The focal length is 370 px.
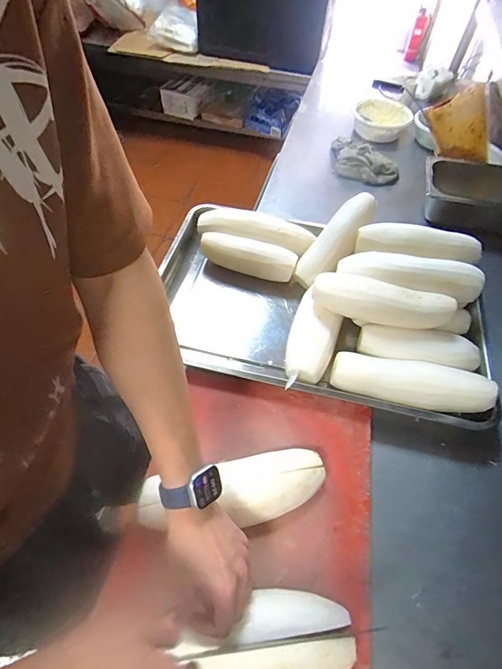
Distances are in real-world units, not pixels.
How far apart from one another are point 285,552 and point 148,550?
16.8cm

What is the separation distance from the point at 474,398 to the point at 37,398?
0.550 m

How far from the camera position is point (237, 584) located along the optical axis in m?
0.371

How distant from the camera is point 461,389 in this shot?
0.544 m

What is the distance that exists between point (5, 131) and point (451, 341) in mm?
596

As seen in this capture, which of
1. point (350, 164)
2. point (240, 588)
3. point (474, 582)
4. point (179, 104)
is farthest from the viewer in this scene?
point (179, 104)

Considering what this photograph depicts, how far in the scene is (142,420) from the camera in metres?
0.375

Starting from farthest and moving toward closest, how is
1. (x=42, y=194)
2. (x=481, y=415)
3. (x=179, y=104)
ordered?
(x=179, y=104)
(x=481, y=415)
(x=42, y=194)

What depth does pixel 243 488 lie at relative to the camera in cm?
46.7

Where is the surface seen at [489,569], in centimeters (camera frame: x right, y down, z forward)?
(30.1, 29.6, 47.1)

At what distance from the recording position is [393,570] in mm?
468

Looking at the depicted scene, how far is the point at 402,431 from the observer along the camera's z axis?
0.595 metres

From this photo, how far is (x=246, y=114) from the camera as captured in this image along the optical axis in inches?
98.97

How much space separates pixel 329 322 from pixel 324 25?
213.1 centimetres

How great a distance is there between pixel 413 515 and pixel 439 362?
8.79 inches

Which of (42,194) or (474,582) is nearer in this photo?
(42,194)

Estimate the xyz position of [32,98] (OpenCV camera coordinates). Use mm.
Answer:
(-118, -128, 202)

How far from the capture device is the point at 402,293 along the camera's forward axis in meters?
0.590

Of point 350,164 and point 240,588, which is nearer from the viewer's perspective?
point 240,588

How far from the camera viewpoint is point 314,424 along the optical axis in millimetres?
553

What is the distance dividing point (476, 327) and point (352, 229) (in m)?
0.281

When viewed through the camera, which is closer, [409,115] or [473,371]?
[473,371]

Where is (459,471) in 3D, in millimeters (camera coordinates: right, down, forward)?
(297, 196, 532)
